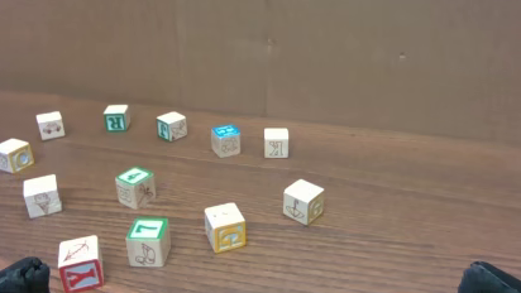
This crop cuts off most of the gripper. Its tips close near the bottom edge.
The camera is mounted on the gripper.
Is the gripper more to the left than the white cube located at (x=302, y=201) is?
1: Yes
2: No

1: Yes

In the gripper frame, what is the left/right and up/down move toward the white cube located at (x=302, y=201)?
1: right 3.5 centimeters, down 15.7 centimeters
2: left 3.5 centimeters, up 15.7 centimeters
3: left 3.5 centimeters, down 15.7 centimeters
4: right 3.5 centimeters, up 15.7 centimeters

1: right 3.5 centimeters, down 15.7 centimeters

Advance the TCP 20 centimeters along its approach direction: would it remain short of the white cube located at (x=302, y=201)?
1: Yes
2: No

1: Yes

